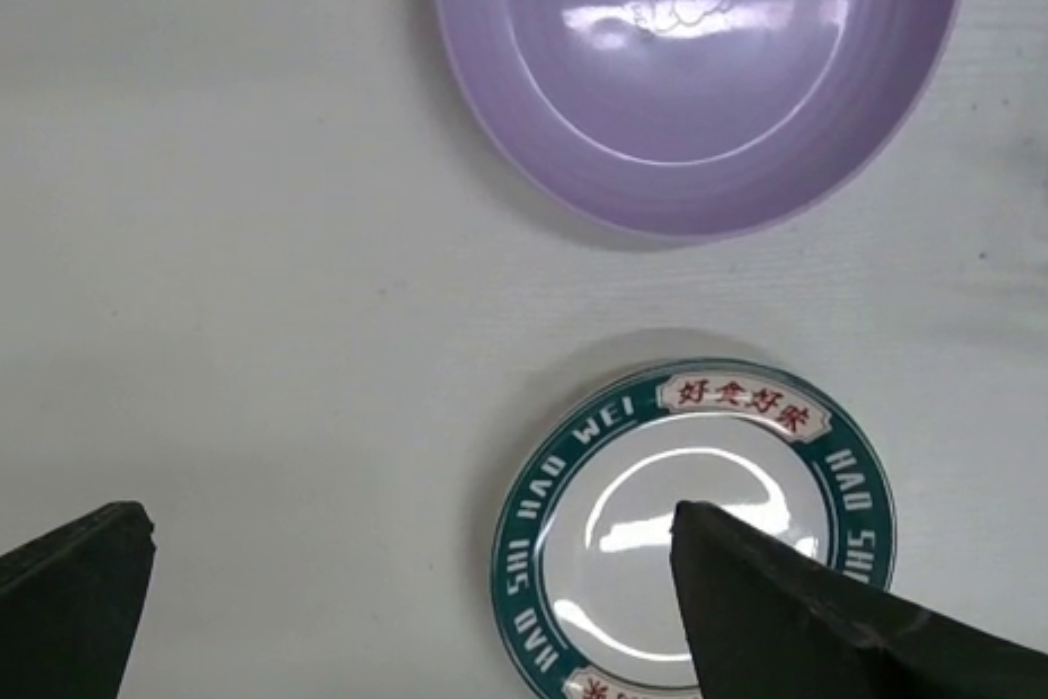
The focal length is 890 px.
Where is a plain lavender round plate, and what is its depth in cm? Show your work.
Pixel: (690, 50)
Edge pixels: (449, 54), (940, 54)
Size in the image = 940 - 449 = 491 px
True size ~ 18.6 cm
Distance from the camera = focal length * true size / size in the image = 890 * 18.6 / 491 = 33.7 cm
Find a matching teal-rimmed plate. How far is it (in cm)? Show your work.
Pixel: (740, 436)
Edge pixels: (522, 673), (840, 407)
Size in the image = sqrt((840 - 522)**2 + (673 - 407)**2) = 415 px
True size ~ 17.7 cm
Distance from the camera = focal length * true size / size in the image = 890 * 17.7 / 415 = 38.0 cm
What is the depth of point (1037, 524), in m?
0.412
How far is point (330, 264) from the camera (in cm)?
36.2
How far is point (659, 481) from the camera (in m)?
0.389
